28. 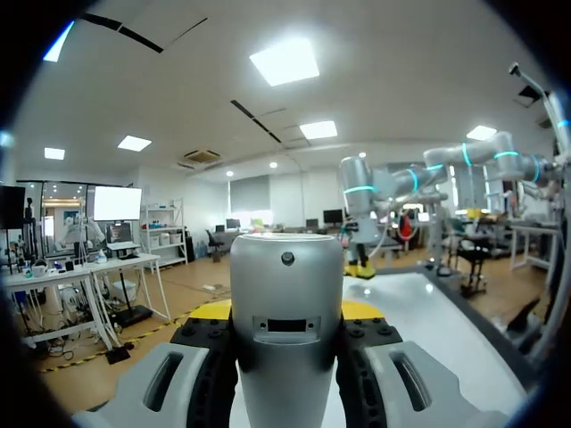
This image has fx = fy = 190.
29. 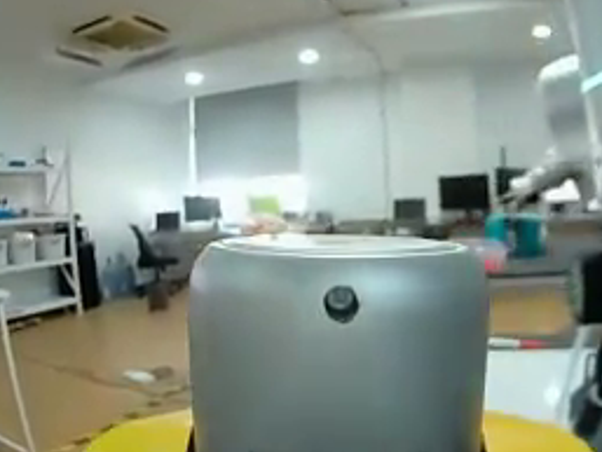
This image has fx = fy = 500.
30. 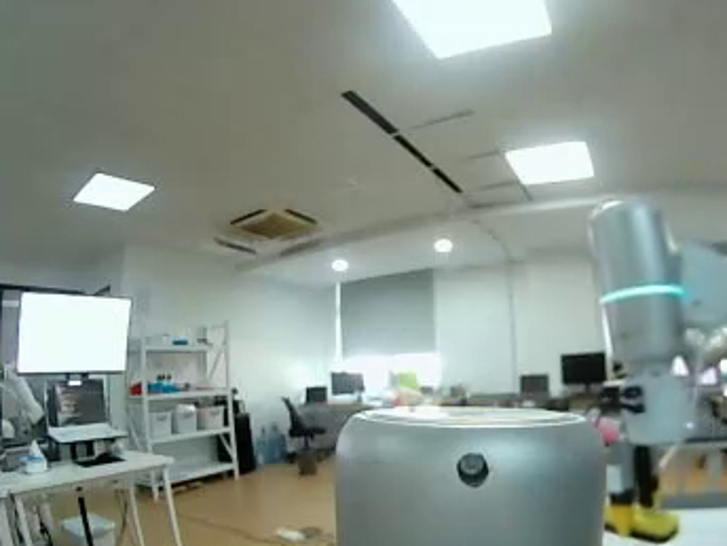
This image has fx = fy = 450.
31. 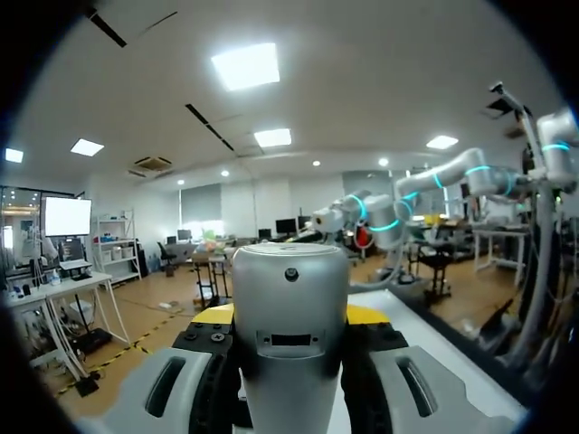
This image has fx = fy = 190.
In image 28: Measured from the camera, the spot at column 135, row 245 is 1.50 m away.
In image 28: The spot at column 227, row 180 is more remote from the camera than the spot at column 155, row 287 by 3.31 m.
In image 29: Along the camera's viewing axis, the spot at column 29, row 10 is 3.23 m out.
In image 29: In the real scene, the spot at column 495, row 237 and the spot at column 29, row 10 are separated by 3.67 m, point to point.
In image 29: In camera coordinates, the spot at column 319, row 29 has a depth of 4.13 m.
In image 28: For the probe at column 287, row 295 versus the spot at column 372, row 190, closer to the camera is the probe at column 287, row 295.
